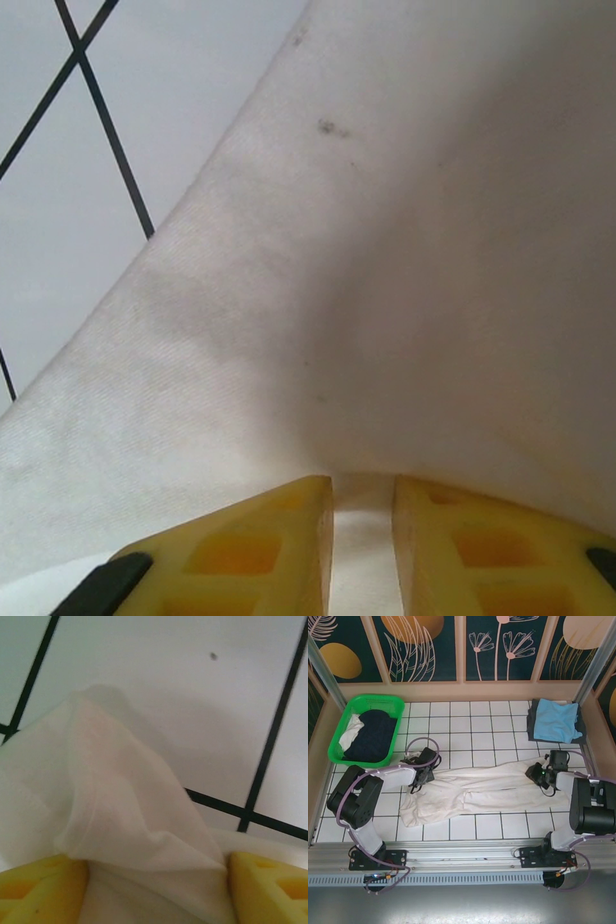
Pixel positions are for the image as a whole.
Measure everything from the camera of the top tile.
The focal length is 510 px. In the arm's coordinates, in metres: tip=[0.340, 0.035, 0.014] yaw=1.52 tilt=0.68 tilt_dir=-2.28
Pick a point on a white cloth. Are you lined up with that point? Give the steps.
White cloth: pixel (459, 256)
Going straight down, the gripper lands at: (397, 479)
Offset right in the image ~ 0.014 m
Offset up in the image ~ 0.045 m
Image right, in the arm's axes = (cos(yaw), sin(yaw)) = (cos(1.52), sin(1.52)) = (0.051, 0.999)
Image up, in the arm's axes = (-sin(yaw), cos(yaw)) = (-0.999, 0.051)
Move = offset right * image right + offset up * image up = 0.014 * (0.051, 0.999) + 0.045 * (-0.999, 0.051) = (-0.044, 0.016) m
New position = tip + move = (0.340, 0.035) + (-0.044, 0.016) = (0.296, 0.051) m
Length of the move = sqrt((-0.044)**2 + 0.016**2) = 0.047 m
Lined up (within 0.02 m)? 0.047 >= 0.02, so no
